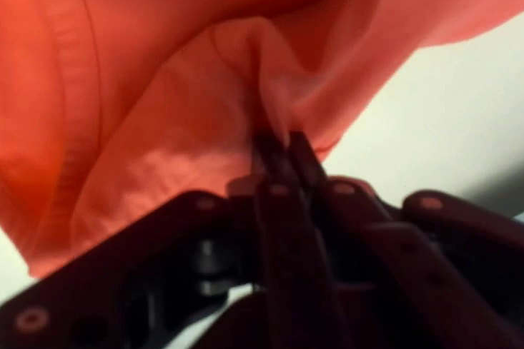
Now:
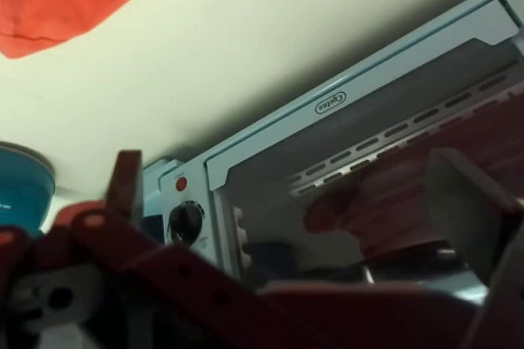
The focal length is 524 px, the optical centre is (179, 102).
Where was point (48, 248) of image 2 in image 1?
on the gripper
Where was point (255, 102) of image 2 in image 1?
hidden
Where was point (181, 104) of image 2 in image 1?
hidden
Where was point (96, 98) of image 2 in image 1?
hidden
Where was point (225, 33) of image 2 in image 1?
[431, 131]
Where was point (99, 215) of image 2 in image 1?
on the gripper
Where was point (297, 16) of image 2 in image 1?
out of view
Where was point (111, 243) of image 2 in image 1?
on the gripper
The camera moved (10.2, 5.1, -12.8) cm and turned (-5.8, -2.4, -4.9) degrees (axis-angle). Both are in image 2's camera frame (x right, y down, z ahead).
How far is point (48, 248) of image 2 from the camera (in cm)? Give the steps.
Same point in image 1: it moves with the camera, so can't triangulate
Estimated depth ≈ 11.4 cm
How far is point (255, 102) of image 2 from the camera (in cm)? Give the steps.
Same point in image 1: hidden, so can't triangulate
Estimated depth ≈ 45.5 cm
